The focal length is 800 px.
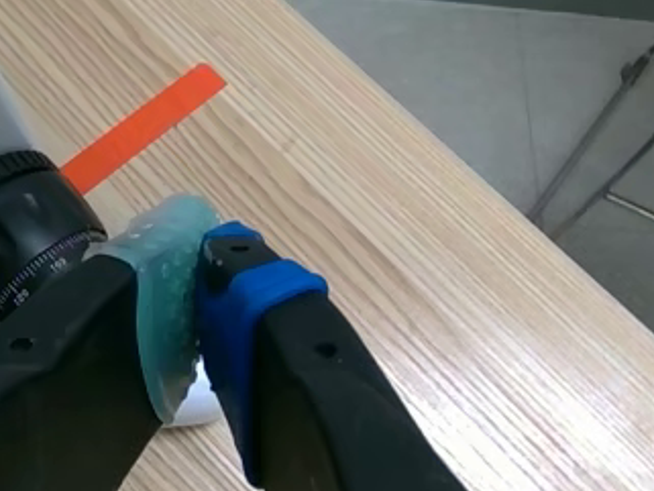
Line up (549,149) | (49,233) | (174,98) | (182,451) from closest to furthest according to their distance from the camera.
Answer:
(49,233)
(182,451)
(174,98)
(549,149)

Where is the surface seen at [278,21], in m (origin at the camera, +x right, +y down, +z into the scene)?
(-0.029, -0.129, 0.457)

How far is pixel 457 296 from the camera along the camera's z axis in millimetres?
415

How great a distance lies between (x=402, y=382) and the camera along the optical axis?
394 millimetres

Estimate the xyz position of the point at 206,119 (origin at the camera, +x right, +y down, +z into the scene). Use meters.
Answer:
(-0.065, -0.068, 0.426)

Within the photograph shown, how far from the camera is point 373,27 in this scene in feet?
4.49

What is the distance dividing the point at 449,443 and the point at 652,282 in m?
1.00

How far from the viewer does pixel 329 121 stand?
439mm

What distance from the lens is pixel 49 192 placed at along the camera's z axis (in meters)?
0.25

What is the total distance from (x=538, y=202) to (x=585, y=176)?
107mm

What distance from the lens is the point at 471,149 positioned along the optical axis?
1.32 metres

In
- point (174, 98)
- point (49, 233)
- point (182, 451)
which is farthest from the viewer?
point (174, 98)

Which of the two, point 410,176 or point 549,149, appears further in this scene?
point 549,149

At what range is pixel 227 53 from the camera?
443 millimetres

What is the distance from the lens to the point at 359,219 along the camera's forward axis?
0.42 m

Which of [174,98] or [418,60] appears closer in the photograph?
[174,98]

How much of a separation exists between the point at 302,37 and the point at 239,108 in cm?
6.1

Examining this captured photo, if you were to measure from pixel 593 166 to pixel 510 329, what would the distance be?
3.317 feet

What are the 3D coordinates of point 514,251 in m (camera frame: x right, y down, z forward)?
(0.098, 0.003, 0.430)

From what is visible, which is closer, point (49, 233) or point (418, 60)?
point (49, 233)

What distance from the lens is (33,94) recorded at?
0.41 metres

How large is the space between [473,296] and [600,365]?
7.3 cm

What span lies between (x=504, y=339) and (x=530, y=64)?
107.9 centimetres
